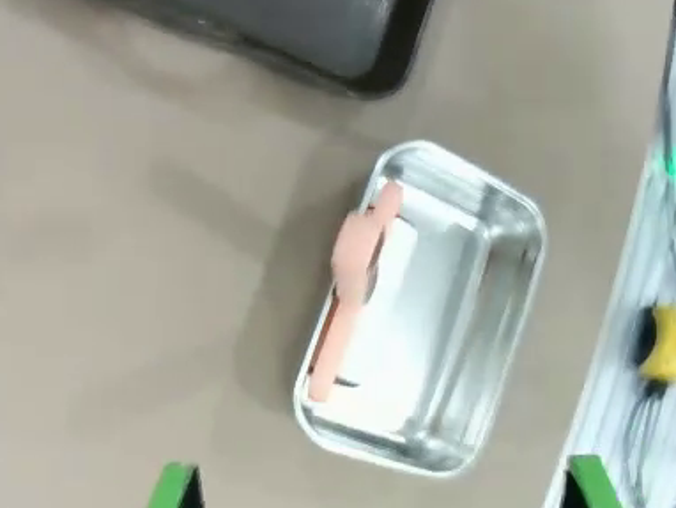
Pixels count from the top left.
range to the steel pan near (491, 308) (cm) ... 42.1
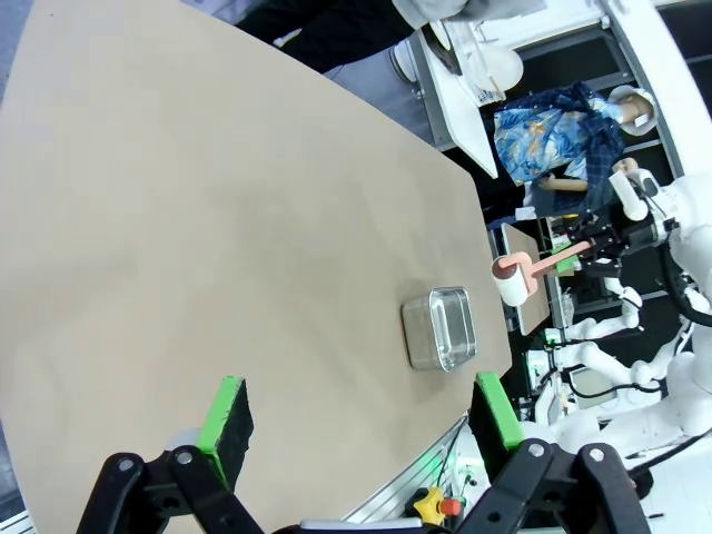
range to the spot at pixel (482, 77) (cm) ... 149.7
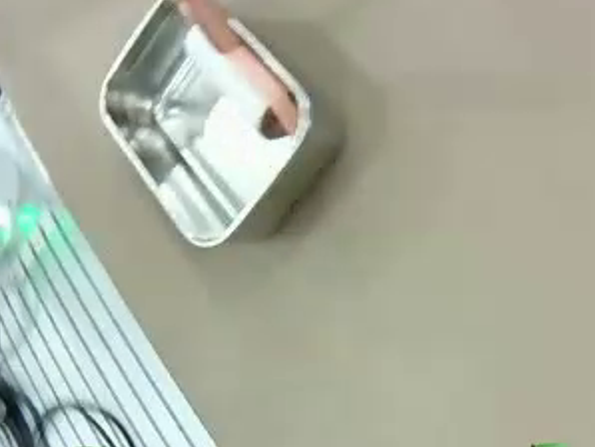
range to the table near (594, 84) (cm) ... 39.1
